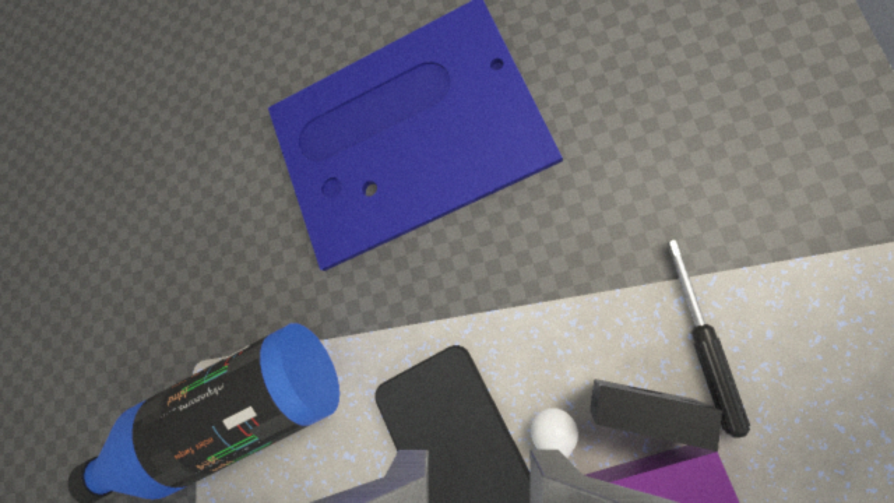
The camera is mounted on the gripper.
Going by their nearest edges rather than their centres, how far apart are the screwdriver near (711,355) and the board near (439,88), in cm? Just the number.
9.4
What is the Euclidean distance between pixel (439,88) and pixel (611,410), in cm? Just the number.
27.0
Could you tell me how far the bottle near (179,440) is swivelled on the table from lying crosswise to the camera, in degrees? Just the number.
25
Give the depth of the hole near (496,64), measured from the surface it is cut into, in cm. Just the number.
0.7
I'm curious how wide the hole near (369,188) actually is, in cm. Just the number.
1.3
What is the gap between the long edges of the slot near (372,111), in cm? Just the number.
4.1
